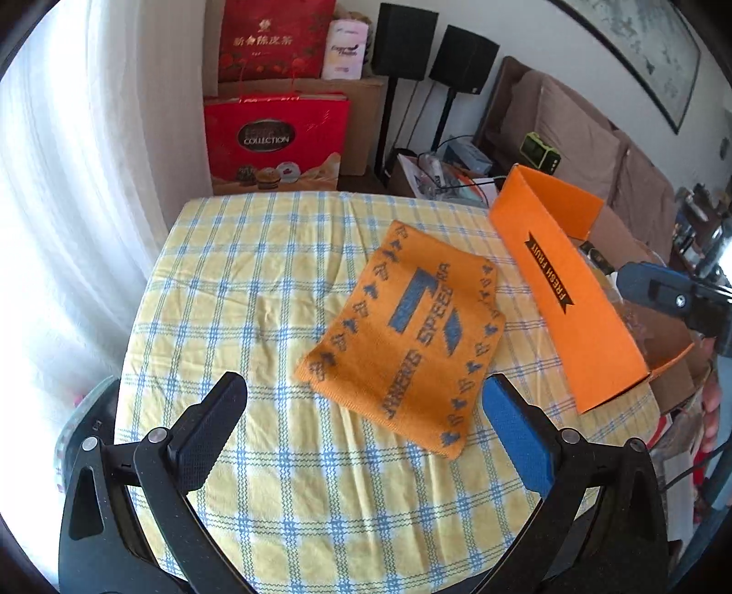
How far does the orange towel at (402,337) lie from the point of view of this shot in cm?
Answer:
~20.0cm
Distance of the spot at (385,217) from the lens in cm?
Answer:
~31.3cm
Can you see whether the spot at (218,154) or the yellow checked tablecloth at (238,293) is farther from the camera?
Answer:
The spot at (218,154)
Which of the orange cardboard box at (567,293) and the spot at (313,353) is at the greater distance from the camera?
Answer:
The orange cardboard box at (567,293)
Depth reading at the spot at (552,222) in cm?
Answer:
~22.4cm
Which one is more in the foreground, the spot at (168,159) or the spot at (314,315)?
Answer:
The spot at (314,315)
